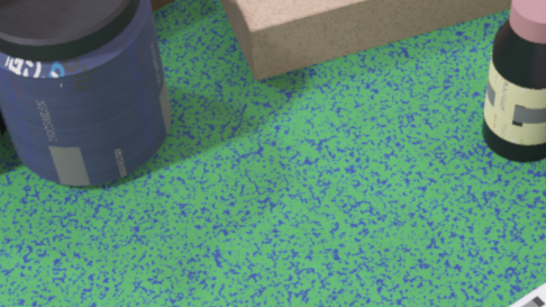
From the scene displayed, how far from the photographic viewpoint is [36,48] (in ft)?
1.75

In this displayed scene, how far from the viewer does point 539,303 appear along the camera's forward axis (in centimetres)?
46.1

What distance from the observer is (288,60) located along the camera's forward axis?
2.140ft

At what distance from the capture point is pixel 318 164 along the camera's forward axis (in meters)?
0.62

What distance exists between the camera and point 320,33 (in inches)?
25.37

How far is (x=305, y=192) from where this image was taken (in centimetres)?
60.5

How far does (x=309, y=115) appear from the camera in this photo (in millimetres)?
639
